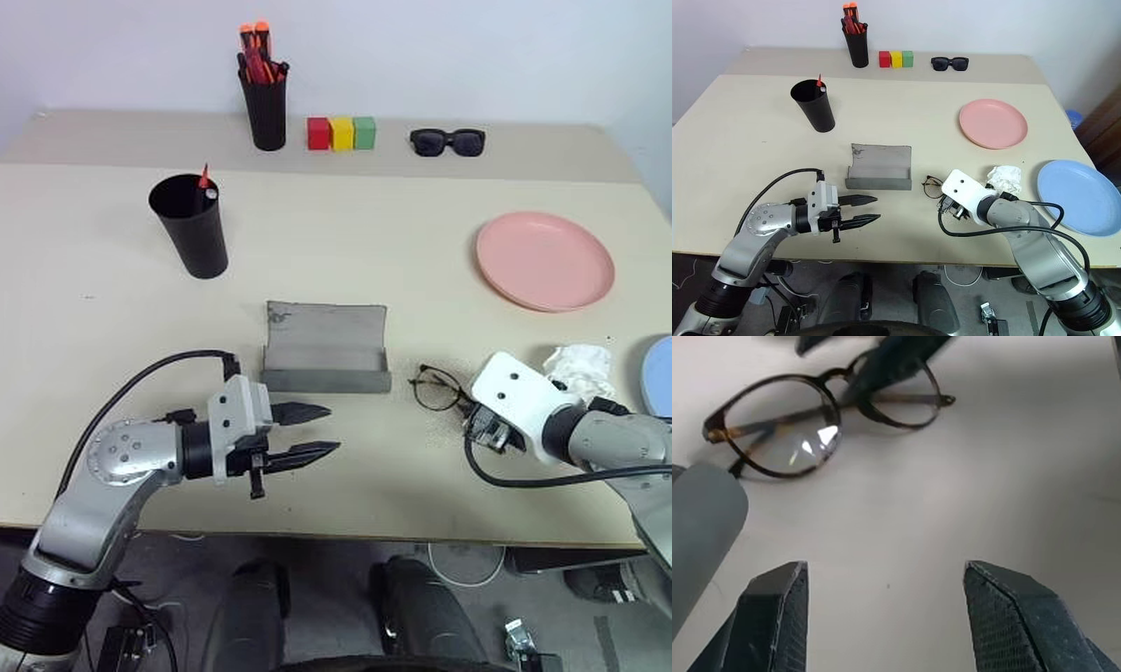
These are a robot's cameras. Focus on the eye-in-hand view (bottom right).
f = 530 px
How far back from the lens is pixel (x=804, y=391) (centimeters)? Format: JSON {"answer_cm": 28.2}
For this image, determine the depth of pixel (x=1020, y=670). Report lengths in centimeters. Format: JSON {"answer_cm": 7.1}
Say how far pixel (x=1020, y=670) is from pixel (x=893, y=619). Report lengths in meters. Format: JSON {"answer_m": 0.101}
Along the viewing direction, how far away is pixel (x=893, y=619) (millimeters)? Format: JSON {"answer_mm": 169}
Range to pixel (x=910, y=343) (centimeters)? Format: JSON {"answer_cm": 23.1}
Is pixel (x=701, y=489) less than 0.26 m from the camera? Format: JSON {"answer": true}
